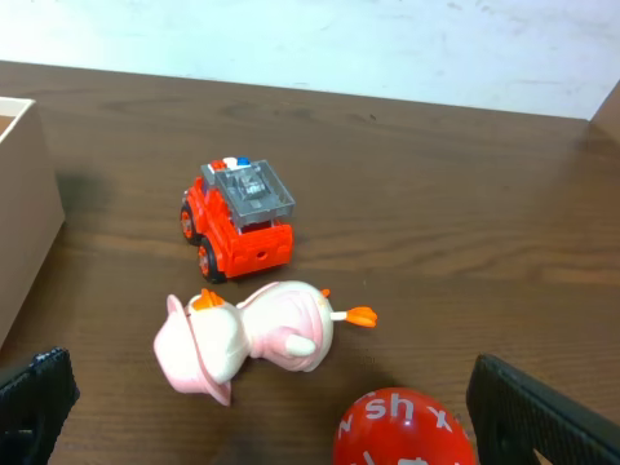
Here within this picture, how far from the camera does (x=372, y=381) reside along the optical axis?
0.270 m

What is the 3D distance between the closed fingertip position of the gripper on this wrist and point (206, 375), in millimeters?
129

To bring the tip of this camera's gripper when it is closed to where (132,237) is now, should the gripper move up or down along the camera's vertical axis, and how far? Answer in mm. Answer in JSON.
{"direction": "up", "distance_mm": 31}

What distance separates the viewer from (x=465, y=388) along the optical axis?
0.281m

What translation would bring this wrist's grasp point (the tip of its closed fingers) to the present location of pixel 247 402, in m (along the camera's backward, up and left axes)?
(-0.149, -0.065, 0.026)

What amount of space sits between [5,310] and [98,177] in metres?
0.169

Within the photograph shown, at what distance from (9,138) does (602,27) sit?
27.49 inches

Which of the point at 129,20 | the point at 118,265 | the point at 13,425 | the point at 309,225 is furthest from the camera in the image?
the point at 129,20

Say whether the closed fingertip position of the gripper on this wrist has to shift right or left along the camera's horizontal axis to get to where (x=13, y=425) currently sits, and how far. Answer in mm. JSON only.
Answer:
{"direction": "left", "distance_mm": 43}

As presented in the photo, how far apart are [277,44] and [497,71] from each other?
0.313 m

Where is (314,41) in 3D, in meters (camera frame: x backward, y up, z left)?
(-0.550, 0.250, -0.005)

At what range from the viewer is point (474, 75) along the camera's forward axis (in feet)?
2.008

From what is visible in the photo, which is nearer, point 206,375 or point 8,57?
point 206,375

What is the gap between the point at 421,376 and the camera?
281 mm

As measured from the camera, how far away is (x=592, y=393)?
0.299 meters

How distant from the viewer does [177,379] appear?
0.211 meters

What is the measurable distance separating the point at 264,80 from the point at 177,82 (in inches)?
4.65

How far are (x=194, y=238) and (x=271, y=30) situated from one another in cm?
34.0

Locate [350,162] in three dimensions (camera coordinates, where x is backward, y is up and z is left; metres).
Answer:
(-0.469, 0.078, -0.044)

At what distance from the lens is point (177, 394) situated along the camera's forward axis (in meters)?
0.237

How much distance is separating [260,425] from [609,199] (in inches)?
18.73

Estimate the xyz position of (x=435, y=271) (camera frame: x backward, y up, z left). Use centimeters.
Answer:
(-36.0, -3.3, -10.3)

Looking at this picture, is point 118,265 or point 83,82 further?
point 83,82

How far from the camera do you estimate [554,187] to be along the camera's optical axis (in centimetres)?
50.5

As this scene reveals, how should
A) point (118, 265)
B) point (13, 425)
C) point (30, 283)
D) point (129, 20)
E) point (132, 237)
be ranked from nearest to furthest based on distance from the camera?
1. point (13, 425)
2. point (30, 283)
3. point (118, 265)
4. point (132, 237)
5. point (129, 20)

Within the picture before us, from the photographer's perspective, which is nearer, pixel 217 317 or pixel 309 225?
pixel 217 317

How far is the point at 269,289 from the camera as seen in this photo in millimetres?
247
